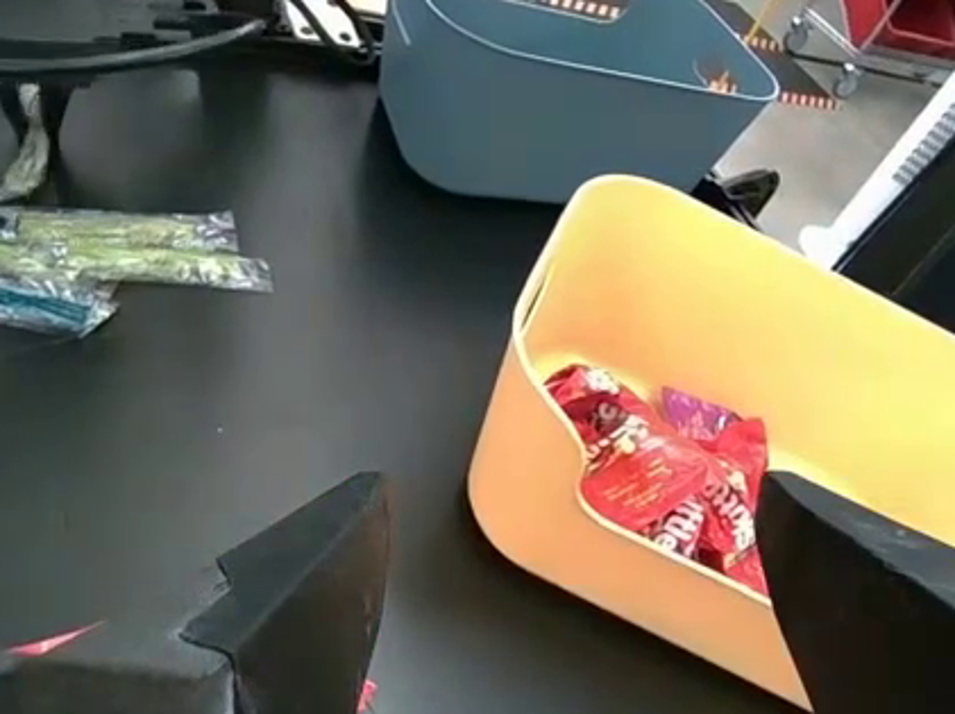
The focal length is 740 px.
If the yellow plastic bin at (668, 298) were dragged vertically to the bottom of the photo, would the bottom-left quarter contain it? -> no
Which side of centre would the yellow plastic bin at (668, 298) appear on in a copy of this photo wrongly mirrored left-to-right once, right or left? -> left
